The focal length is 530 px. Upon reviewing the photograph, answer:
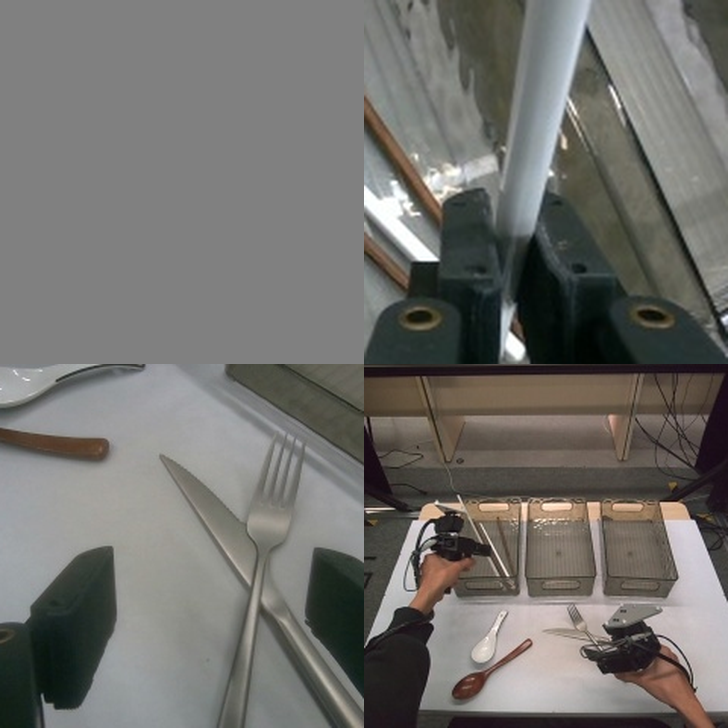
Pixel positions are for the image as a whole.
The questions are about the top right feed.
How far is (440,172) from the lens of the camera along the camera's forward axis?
22.0cm

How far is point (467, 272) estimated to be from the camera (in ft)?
0.26

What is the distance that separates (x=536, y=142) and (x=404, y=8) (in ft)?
0.57

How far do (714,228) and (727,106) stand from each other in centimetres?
7.5

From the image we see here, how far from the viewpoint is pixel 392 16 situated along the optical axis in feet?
0.77

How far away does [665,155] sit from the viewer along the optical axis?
306 mm

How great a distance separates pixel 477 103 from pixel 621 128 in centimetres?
5.9

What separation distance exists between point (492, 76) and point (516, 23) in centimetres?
2.4

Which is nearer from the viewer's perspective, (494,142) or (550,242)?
(550,242)

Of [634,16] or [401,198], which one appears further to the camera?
[634,16]

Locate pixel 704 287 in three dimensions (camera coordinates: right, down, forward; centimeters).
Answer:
(4.8, 3.3, 17.4)

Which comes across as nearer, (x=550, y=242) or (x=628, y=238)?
(x=550, y=242)

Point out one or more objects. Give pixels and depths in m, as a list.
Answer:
- white chopstick (548, 74): 0.075 m

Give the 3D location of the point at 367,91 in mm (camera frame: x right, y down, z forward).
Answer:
(-75, -38, 214)

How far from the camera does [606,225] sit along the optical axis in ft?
0.57

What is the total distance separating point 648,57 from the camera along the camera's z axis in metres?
0.33

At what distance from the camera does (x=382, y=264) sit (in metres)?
0.19

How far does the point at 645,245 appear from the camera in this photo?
0.600 ft
